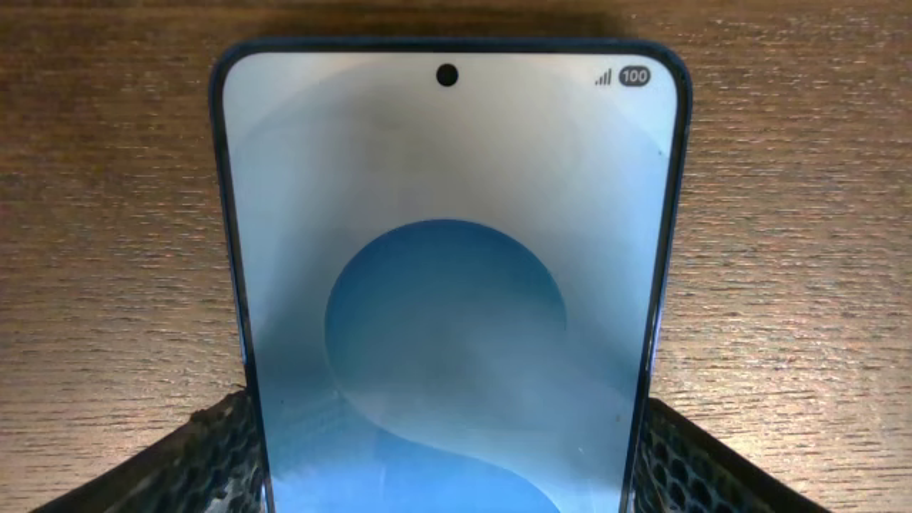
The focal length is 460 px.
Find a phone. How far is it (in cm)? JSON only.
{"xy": [451, 168], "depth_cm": 7.3}
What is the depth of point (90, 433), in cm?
10.2
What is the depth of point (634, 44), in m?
0.07
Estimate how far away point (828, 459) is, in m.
0.10
